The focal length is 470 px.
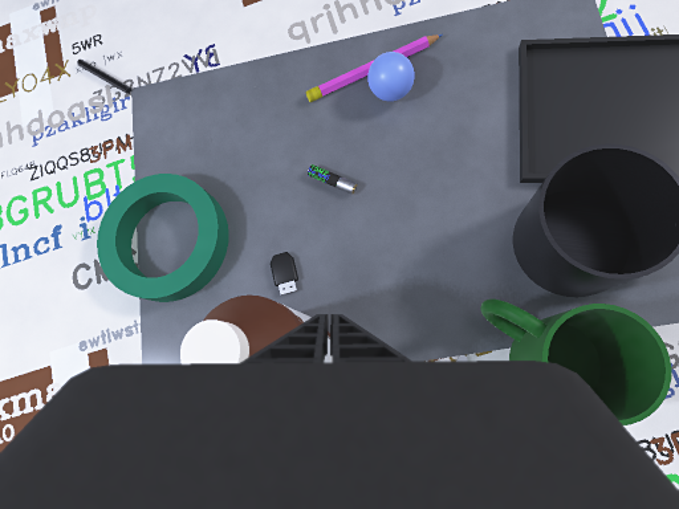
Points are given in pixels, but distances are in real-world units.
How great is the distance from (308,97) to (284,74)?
0.138 ft

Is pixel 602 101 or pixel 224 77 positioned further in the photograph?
pixel 224 77

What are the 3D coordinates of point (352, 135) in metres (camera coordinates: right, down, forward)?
(0.011, -0.106, 0.418)

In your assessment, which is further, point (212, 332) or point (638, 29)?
point (638, 29)

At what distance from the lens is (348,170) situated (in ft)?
1.348

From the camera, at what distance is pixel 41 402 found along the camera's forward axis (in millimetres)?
407

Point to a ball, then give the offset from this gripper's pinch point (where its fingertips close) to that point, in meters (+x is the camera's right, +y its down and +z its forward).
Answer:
[390,76], offset (0.045, -0.169, 0.222)

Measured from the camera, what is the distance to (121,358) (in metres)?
0.404

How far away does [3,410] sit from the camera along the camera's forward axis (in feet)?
1.347

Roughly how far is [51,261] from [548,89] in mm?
471

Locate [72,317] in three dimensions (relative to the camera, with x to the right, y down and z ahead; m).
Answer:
(-0.240, 0.057, 0.420)

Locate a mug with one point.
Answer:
(594, 351)

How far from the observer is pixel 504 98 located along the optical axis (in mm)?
403

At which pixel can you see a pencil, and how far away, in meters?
[362,69], 0.419 meters

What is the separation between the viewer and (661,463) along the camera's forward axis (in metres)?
0.326

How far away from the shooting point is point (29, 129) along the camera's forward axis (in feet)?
1.557

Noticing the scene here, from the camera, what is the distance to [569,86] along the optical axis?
39.4cm

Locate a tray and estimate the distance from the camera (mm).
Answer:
(597, 98), 388 mm

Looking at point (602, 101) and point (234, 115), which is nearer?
point (602, 101)

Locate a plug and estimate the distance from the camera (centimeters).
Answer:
[284, 273], 39.1 centimeters

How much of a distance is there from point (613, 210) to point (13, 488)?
0.402 metres

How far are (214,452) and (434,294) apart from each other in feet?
1.046

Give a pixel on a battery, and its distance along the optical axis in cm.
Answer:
(332, 179), 40.0 cm
